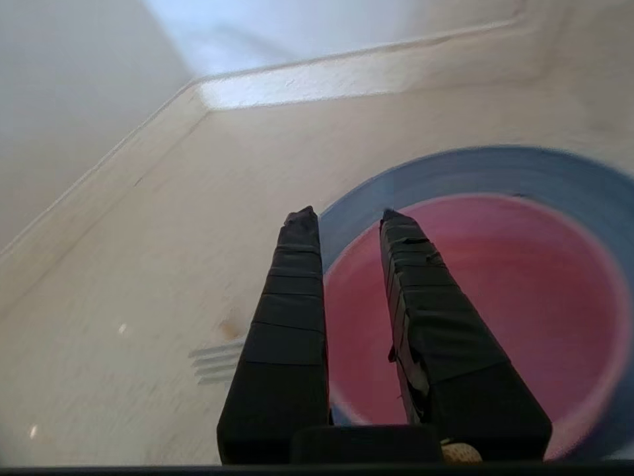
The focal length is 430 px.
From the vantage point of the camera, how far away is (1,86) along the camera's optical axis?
452 millimetres

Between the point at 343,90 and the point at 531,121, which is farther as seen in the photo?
the point at 343,90

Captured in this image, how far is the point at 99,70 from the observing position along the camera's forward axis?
0.53 metres

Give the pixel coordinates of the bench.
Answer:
(150, 264)

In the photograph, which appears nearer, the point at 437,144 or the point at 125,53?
the point at 437,144

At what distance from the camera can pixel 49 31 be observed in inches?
18.88

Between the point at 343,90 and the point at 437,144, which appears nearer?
the point at 437,144

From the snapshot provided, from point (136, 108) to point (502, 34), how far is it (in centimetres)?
44.7

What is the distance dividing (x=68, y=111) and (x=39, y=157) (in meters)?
0.07

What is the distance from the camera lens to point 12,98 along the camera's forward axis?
1.511ft

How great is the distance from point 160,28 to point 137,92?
3.69 inches

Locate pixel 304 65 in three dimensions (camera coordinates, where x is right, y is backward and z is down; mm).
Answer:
(-16, -489, -195)

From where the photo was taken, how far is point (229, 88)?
0.58 m

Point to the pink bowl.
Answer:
(500, 311)

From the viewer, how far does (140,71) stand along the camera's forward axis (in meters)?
0.57

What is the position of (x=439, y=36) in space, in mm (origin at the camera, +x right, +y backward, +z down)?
(110, -393, -183)

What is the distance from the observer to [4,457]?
28.5 centimetres

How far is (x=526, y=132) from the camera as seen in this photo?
0.31 metres

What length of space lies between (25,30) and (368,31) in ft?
1.22
